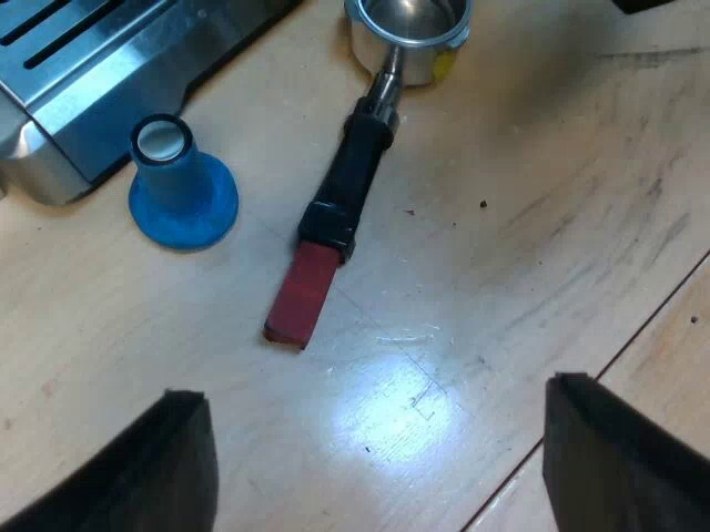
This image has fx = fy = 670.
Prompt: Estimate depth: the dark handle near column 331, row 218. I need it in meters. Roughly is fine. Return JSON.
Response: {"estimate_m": 0.31}

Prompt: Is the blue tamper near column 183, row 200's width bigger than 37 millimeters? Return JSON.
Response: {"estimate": true}

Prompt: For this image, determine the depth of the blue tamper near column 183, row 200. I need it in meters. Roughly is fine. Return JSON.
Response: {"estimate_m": 0.30}

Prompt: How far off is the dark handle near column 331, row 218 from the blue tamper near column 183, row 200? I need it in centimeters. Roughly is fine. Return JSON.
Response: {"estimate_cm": 7}

